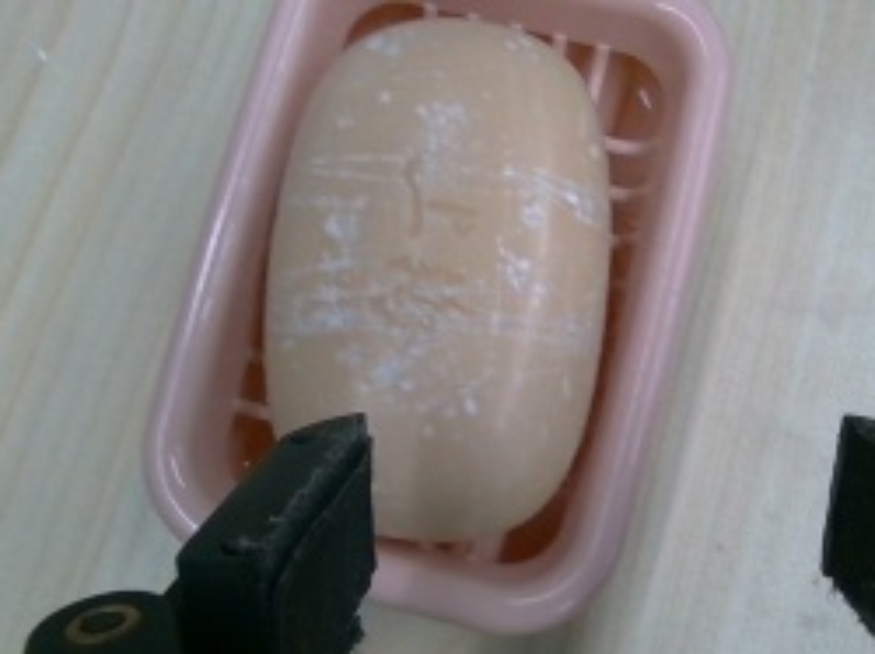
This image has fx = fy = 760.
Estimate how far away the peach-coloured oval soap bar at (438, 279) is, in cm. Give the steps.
Actual size ~ 5.4 cm
Endpoints: (271, 279), (603, 279)
Apparent size = 603 - 271 = 332 px
Depth = focal length * actual size / apparent size = 760 * 5.4 / 332 = 12.4 cm
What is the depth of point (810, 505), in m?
0.161
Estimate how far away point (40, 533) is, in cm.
16.1
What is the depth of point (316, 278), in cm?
12.1
